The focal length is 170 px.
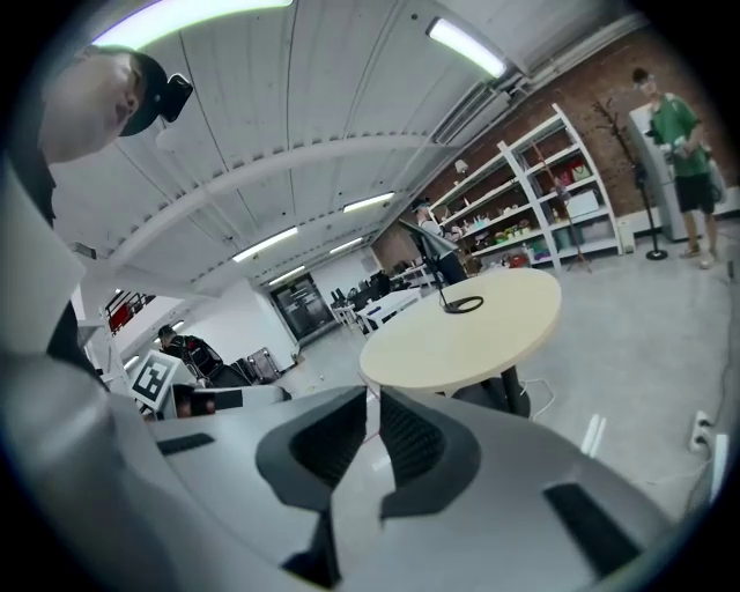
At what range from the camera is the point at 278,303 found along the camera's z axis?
14.524 feet

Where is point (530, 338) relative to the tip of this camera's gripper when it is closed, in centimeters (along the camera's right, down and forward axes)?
(37.6, 3.6, 22.5)

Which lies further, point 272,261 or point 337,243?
point 337,243

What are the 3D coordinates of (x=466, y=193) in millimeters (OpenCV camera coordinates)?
(1859, -2225, 3015)

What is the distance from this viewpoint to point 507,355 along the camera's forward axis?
0.336 meters

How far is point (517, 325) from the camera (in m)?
0.405

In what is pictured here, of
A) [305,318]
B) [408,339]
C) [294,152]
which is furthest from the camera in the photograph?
[305,318]

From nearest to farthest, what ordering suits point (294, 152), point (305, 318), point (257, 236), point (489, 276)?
point (489, 276) → point (294, 152) → point (257, 236) → point (305, 318)

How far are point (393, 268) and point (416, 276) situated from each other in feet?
2.715

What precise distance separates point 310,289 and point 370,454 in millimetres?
4445

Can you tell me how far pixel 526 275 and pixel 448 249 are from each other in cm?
40.4

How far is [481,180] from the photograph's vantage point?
2.600 m

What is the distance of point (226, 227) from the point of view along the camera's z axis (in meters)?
1.988

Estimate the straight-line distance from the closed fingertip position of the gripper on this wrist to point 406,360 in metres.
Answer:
0.506

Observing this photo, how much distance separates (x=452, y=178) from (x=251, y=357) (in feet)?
20.866

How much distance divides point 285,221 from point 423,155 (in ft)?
10.011

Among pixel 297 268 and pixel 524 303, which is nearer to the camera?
pixel 524 303

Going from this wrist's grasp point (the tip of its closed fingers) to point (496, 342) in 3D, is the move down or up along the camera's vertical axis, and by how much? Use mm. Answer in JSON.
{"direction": "down", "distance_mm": 57}

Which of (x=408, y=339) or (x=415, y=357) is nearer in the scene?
(x=415, y=357)

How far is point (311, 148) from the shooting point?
156.9 cm

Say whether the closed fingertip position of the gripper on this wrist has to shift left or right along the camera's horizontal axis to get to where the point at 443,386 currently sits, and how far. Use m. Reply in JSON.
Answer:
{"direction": "right", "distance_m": 0.166}

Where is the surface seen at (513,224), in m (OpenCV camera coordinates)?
(2.449, -1.362, 2.470)

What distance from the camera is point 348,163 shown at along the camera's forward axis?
225.2 centimetres

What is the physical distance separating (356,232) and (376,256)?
966 mm

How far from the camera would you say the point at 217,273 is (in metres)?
2.735

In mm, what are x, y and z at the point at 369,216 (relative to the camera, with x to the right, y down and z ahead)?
(-208, -2428, 4692)

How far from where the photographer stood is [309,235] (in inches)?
154.18
